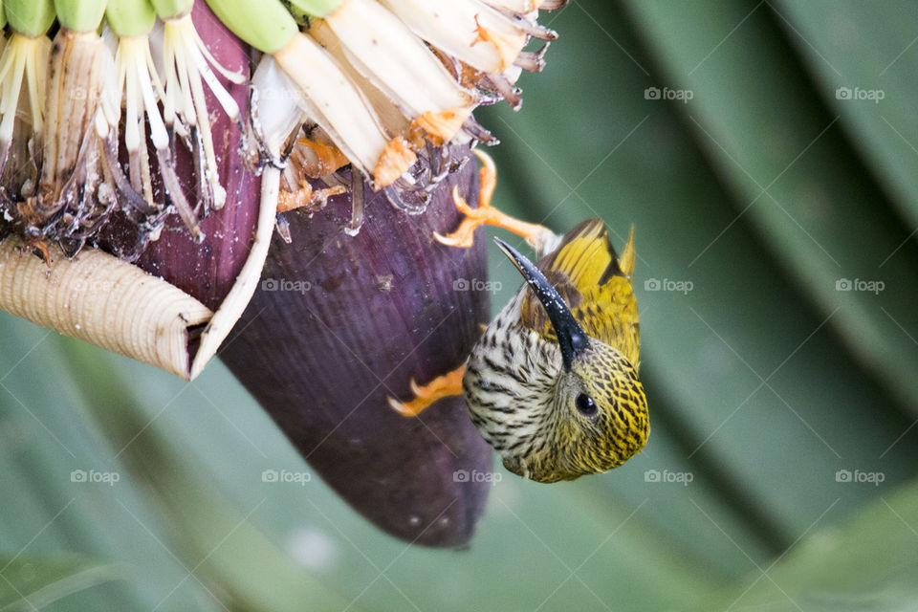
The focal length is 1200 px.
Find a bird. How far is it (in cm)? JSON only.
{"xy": [552, 351], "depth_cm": 34.8}
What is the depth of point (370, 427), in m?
0.238
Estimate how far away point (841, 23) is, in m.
0.264
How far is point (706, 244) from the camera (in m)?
0.305
